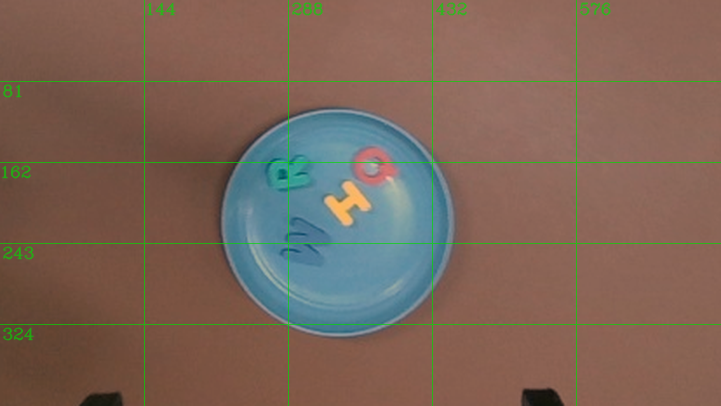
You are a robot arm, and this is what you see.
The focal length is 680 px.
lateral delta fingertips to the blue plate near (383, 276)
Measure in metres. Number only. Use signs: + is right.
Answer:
0.028
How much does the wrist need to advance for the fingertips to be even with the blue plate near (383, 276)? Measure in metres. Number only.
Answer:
0.425
